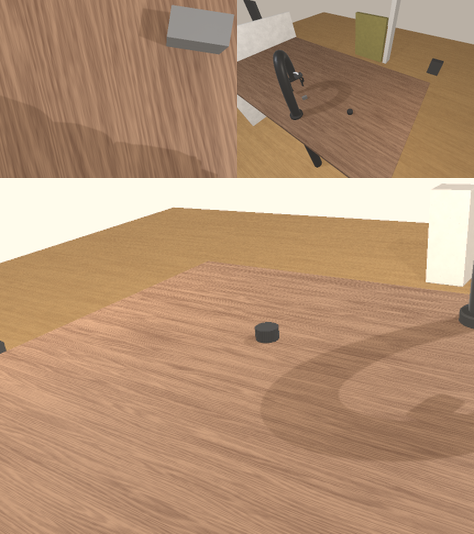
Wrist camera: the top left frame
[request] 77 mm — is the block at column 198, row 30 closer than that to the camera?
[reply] No.
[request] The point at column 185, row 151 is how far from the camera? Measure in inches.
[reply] Approx. 7.2 in.
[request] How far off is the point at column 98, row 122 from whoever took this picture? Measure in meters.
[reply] Approx. 0.194 m.
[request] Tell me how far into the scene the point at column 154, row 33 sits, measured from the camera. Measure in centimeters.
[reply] Approx. 19.0 cm.
